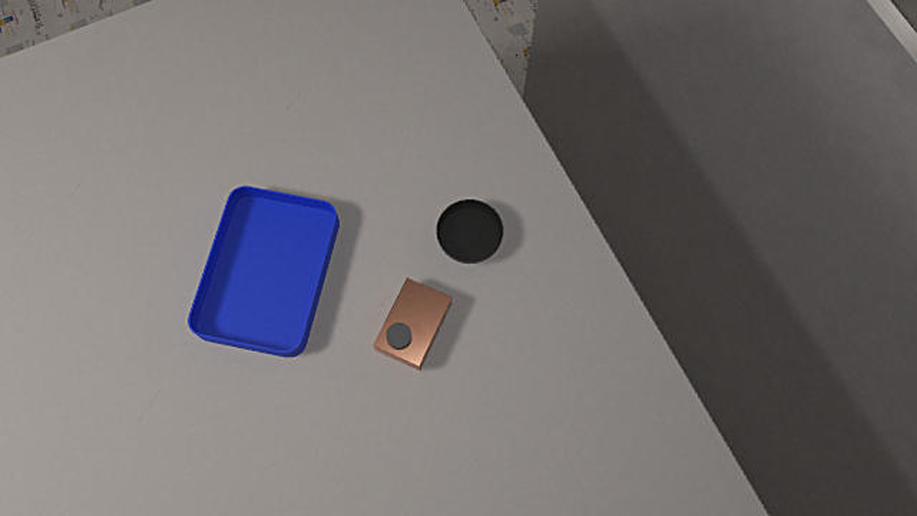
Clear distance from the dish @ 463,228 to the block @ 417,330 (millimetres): 44
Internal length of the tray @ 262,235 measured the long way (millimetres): 182
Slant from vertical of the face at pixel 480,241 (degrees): 90
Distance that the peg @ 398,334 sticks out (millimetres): 13
